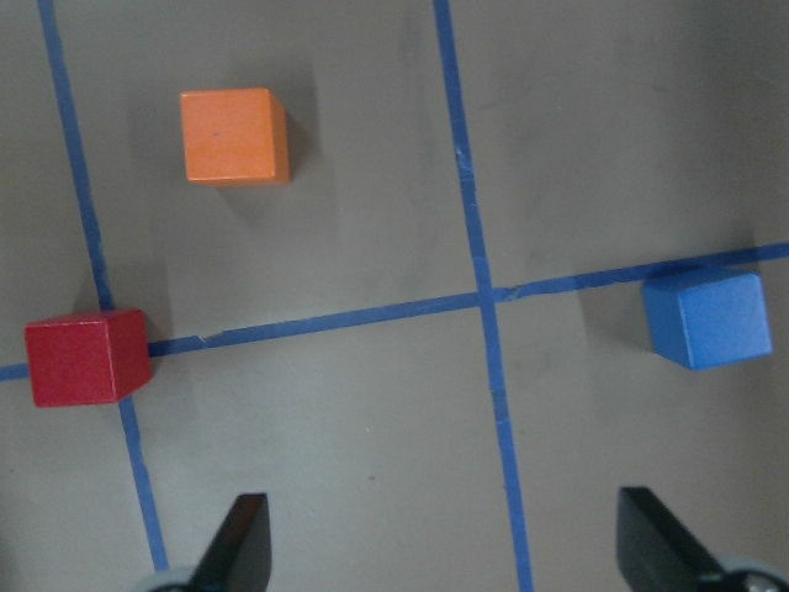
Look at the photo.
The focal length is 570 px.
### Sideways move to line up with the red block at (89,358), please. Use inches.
7.4 to the left

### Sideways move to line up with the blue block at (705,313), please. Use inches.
6.5 to the right

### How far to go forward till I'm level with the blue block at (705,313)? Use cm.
17.5

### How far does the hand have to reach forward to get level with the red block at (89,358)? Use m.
0.168

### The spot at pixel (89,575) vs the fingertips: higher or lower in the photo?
lower

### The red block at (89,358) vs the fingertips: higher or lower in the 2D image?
higher

